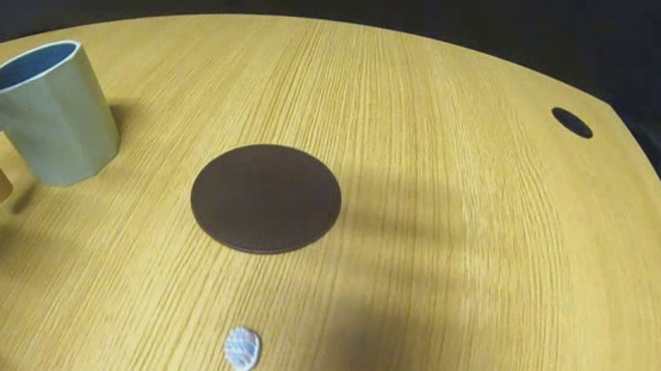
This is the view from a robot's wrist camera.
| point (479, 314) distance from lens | 184 millimetres |
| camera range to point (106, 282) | 166 millimetres |
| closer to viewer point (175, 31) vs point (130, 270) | point (130, 270) |
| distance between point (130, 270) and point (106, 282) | 15 millimetres |
